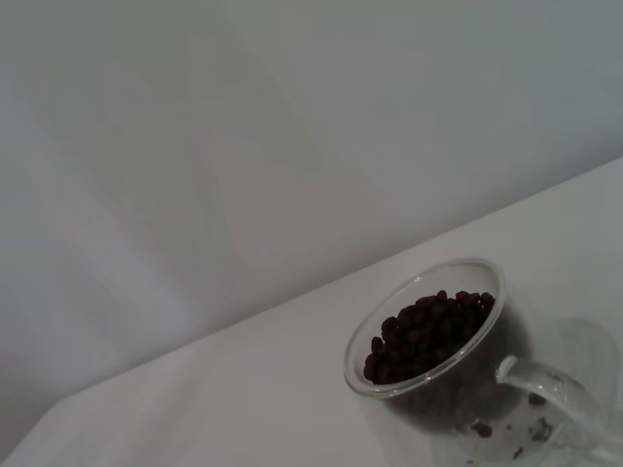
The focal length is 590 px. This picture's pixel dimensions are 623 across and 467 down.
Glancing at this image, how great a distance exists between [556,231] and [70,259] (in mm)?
546

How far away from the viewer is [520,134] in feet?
1.547

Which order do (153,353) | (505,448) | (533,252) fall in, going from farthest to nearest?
(153,353) > (533,252) > (505,448)

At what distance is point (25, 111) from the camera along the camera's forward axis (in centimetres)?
59.5

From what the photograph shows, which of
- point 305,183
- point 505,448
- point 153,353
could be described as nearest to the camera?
point 505,448

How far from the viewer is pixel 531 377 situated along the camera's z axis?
0.246 m

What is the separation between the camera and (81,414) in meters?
0.802

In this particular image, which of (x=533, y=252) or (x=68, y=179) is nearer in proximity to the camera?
(x=533, y=252)

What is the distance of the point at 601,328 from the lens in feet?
1.020

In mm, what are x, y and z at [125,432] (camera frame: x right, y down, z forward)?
(-209, 214, 644)

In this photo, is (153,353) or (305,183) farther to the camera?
(153,353)

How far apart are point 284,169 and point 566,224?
10.02 inches

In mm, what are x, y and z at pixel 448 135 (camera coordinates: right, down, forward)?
(107, -82, 488)

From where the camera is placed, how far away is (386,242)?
0.566 meters

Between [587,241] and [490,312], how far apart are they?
0.155 meters

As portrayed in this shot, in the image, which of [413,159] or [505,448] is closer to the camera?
[505,448]

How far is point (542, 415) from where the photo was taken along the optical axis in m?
0.275

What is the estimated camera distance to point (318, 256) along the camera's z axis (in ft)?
1.973

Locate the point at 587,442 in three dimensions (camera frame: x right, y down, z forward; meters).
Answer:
(0.118, 0.091, 0.261)

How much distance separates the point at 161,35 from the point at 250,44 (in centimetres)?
8.2

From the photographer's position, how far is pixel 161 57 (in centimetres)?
52.2

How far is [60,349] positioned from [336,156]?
0.522 metres

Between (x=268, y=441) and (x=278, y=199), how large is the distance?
0.760 ft
